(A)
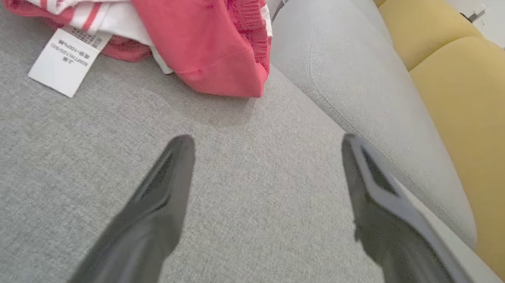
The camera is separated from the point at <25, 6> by 204 millimetres.
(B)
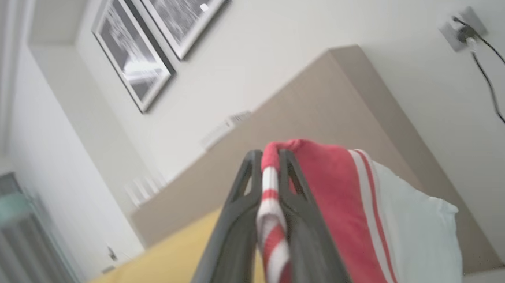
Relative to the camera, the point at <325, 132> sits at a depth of 782 millimetres.
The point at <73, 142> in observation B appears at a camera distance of 1828 millimetres.
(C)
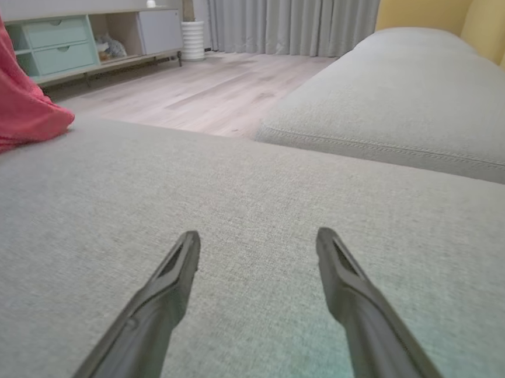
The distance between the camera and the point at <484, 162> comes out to 389 millimetres.
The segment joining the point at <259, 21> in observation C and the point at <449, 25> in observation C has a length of 2136 millimetres.
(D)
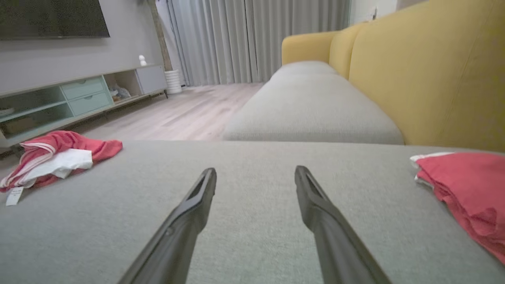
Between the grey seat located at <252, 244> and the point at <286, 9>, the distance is 3832 millimetres.
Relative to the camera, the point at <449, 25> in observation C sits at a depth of 2128 millimetres.
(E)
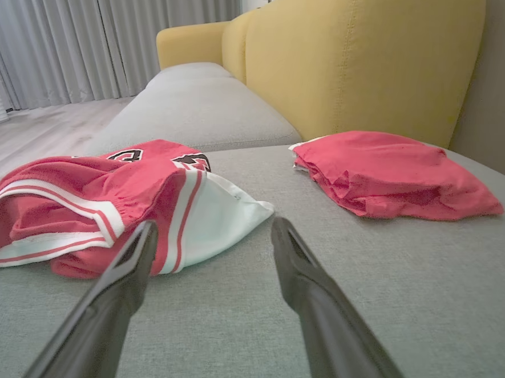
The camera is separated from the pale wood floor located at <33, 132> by 2226 millimetres.
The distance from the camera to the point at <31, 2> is 2900 millimetres.
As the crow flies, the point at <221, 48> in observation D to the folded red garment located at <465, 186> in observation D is 4036 millimetres.
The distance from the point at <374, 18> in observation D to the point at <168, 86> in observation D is 2935 millimetres.
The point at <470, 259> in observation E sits 253 millimetres from the camera.
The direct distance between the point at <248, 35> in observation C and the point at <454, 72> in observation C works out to 3424 millimetres.
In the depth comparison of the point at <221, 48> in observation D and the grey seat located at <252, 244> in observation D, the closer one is the grey seat located at <252, 244> in observation D.
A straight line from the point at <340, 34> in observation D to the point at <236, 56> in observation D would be 2198 millimetres long.
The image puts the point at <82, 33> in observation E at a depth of 3155 millimetres.
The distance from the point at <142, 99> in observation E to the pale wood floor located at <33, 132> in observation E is 1846 millimetres.
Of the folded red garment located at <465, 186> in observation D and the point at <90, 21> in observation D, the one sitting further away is the point at <90, 21> in observation D.
